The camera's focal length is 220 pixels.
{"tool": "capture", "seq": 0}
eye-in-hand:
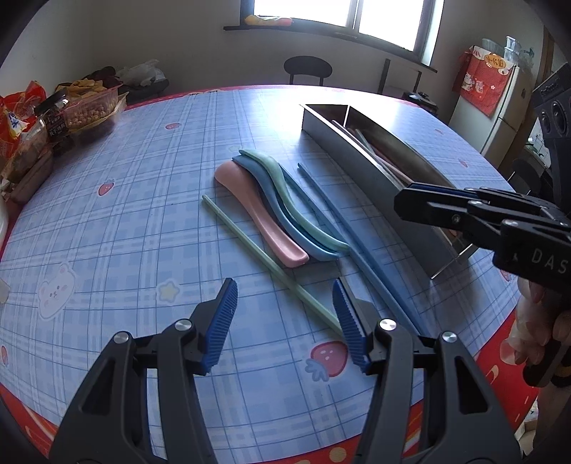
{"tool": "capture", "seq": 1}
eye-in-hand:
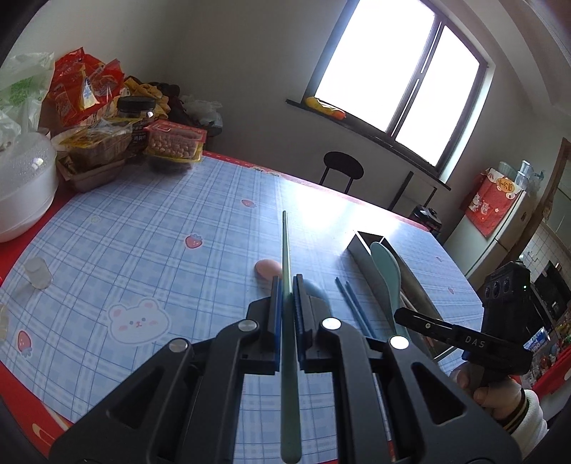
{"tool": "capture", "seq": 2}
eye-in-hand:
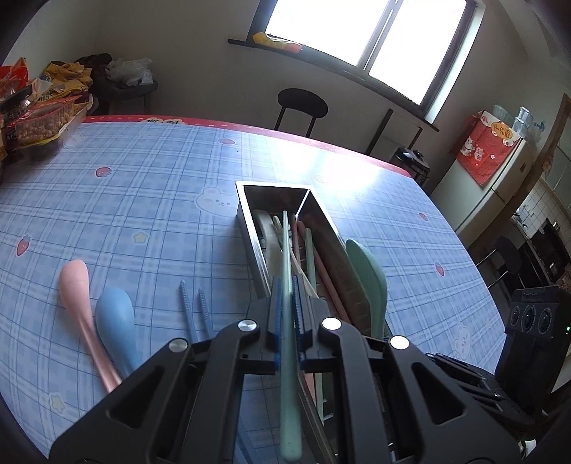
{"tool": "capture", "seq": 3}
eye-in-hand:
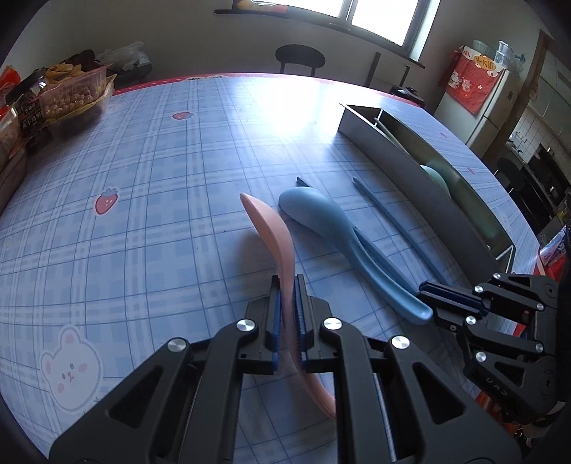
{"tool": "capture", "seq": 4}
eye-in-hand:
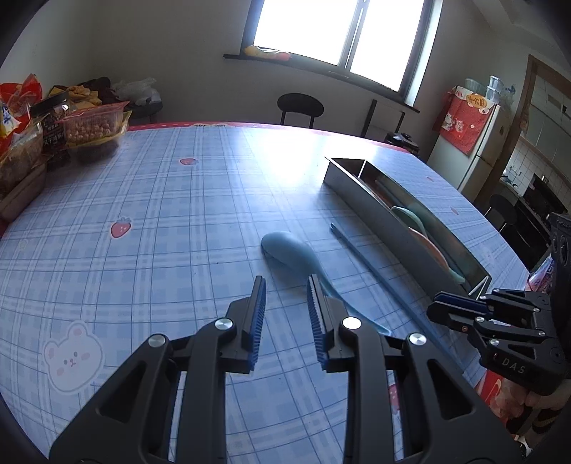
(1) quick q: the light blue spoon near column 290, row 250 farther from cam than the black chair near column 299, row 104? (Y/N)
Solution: N
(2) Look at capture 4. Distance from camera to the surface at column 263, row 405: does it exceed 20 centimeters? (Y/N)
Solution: N
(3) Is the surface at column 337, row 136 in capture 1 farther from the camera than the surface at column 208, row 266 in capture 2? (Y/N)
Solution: Y
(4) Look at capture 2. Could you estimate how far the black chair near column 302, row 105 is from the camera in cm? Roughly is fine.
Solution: 92
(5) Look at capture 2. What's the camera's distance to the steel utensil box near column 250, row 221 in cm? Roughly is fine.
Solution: 20
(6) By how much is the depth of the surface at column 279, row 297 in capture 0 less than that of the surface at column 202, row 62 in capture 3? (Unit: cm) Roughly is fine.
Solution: 66
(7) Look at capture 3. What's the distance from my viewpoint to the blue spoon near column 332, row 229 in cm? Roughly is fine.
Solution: 15
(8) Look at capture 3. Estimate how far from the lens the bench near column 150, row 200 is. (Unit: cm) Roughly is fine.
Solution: 15
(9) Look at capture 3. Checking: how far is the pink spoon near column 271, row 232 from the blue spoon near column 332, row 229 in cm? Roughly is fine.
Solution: 5
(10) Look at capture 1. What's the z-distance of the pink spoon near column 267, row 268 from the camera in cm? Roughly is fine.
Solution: 29
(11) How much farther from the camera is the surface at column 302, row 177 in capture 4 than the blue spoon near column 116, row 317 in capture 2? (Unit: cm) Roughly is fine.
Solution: 21
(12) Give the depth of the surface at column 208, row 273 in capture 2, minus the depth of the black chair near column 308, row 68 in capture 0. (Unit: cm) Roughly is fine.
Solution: -70
